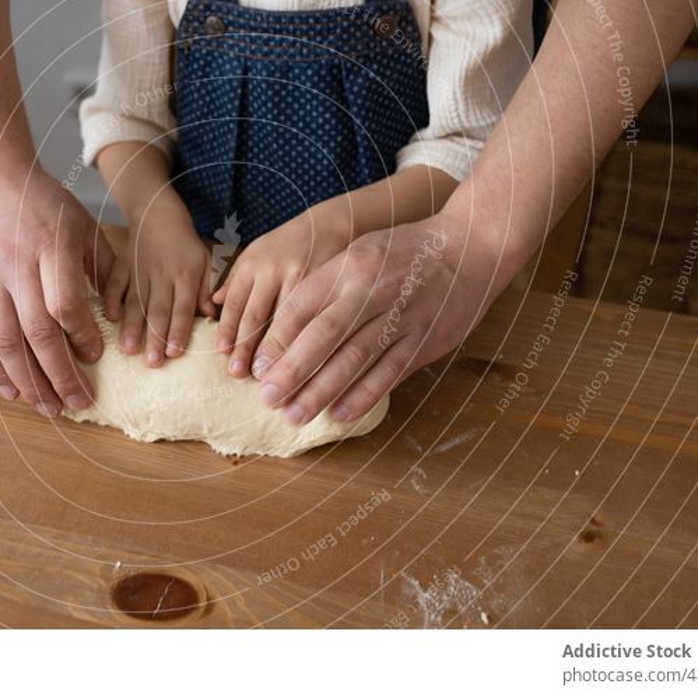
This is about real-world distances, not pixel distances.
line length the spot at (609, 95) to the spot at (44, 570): 19.2 in
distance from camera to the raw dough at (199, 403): 39.5 in
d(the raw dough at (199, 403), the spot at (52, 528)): 5.1 in
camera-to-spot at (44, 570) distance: 37.1 in
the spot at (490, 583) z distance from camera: 36.9 in
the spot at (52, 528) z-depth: 37.9 in
